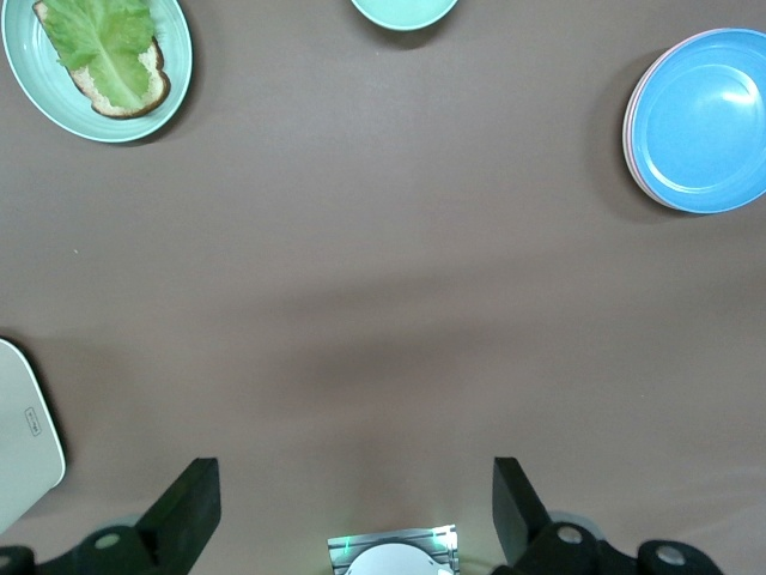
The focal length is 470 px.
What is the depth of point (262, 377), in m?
0.628
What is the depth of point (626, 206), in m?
0.581
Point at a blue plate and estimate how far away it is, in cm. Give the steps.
Position in the image: (705, 121)
Edges: (694, 35), (694, 213)
Size in the image = 213 - 35 = 178 px
Real size ~ 19.9 cm
Depth = focal length * real size / size in the image = 470 * 19.9 / 178 = 52.5 cm
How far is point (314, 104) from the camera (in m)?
0.544
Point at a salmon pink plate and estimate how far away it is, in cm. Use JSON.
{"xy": [628, 121], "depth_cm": 53.6}
